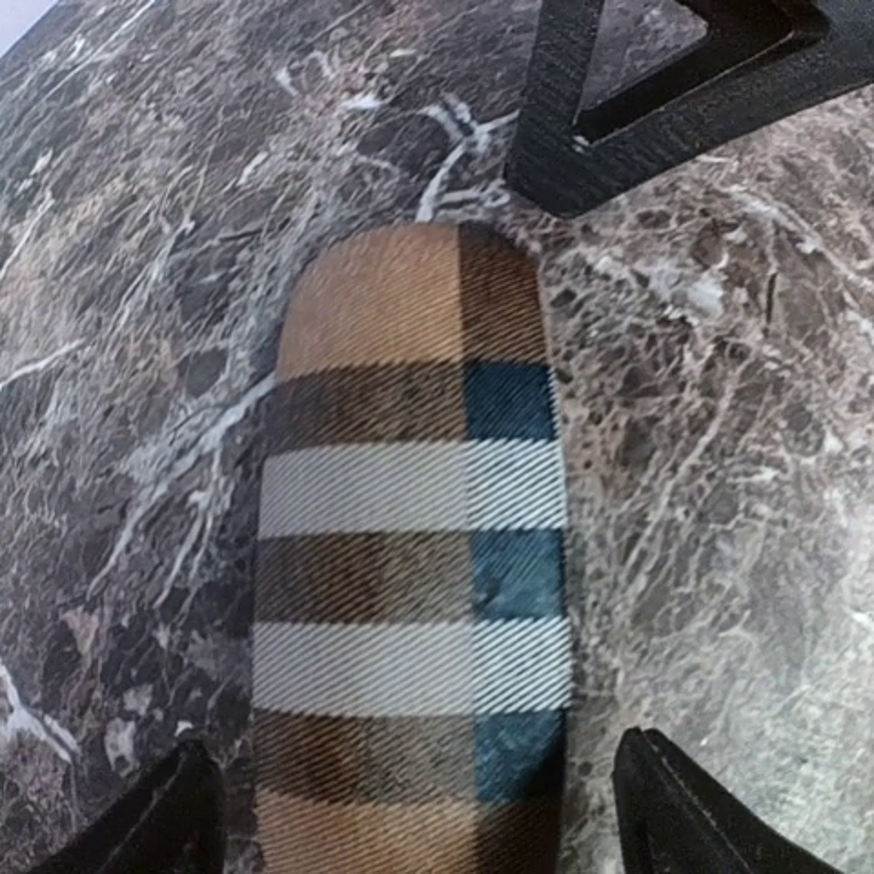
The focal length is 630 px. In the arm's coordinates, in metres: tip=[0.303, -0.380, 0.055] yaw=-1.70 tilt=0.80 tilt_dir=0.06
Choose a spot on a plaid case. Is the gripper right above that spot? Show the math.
Plaid case: at (412, 654)
Spot straight below the gripper: (435, 758)
Gap right in the image ≈ -0.005 m
Gap up in the image ≈ 0.020 m
Image right, in the arm's axes = (cos(yaw), sin(yaw)) = (cos(-1.70), sin(-1.70)) = (-0.129, -0.992)
Image up, in the arm's axes = (-sin(yaw), cos(yaw)) = (0.992, -0.129)
Move = gap right × image right + gap up × image up = -0.005 × (-0.129, -0.992) + 0.020 × (0.992, -0.129) = (0.020, 0.002) m
Goal = tip + move = (0.303, -0.380) + (0.020, 0.002) = (0.323, -0.378) m
Length of the move = √(0.020² + 0.002²) = 0.02010 m
Lined up (within 0.02 m)? 0.02010 ≥ 0.02, so no
